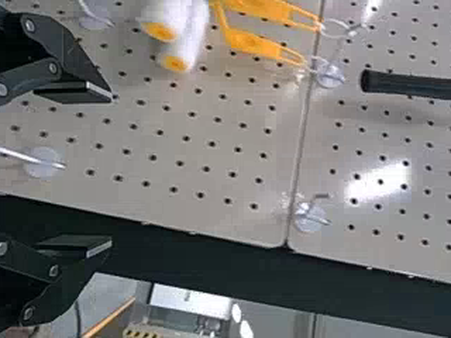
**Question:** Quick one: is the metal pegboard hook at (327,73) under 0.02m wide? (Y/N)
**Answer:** N

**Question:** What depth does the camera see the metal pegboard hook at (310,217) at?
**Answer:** 0.332m

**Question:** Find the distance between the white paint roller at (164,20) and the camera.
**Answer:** 0.263m

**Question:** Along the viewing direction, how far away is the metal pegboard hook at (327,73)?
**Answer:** 0.370m

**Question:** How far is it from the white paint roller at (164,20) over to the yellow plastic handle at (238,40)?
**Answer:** 0.101m

